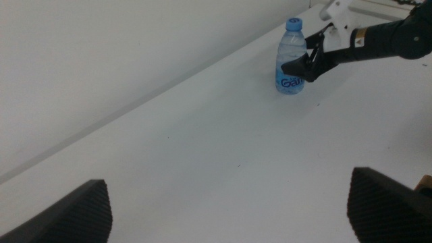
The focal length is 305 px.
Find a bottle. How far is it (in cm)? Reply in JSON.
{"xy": [290, 57], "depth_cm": 61.3}
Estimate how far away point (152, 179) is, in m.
0.550
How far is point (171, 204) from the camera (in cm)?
51.0
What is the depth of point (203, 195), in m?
0.516
